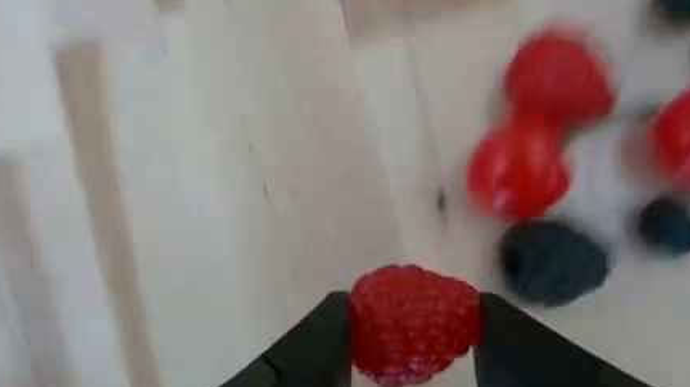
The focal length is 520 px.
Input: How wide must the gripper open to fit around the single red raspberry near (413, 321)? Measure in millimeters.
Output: Approx. 24 mm
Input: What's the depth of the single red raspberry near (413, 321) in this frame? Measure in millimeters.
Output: Approx. 88 mm
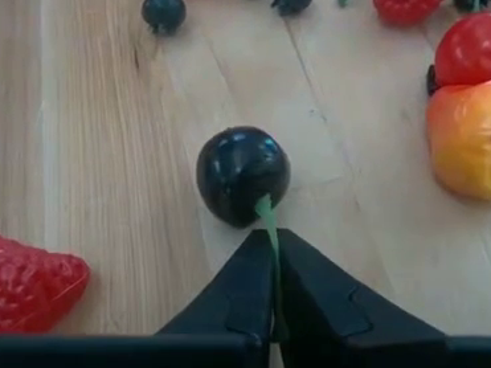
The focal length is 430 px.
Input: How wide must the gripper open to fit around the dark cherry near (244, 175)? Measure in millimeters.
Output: Approx. 24 mm
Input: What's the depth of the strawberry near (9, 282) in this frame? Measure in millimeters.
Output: Approx. 89 mm
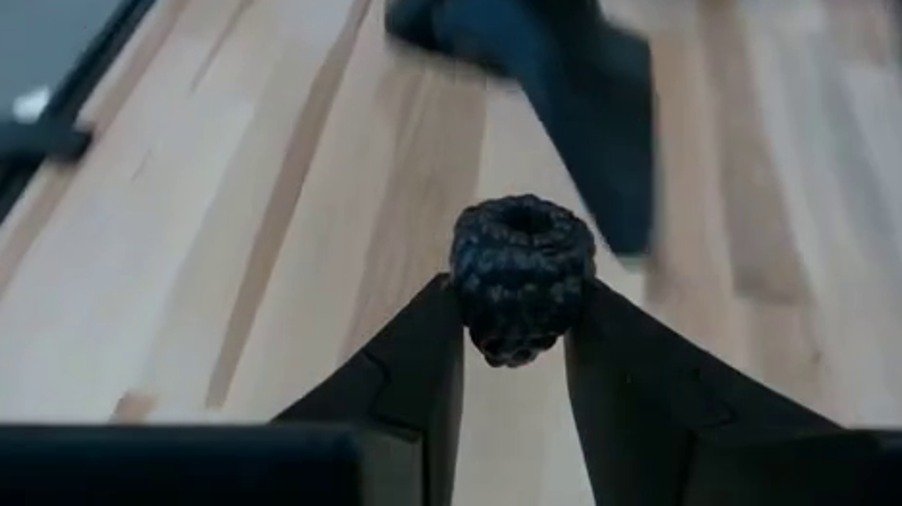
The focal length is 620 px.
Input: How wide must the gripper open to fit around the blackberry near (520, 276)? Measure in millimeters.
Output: Approx. 22 mm
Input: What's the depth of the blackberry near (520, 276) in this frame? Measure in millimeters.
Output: Approx. 88 mm
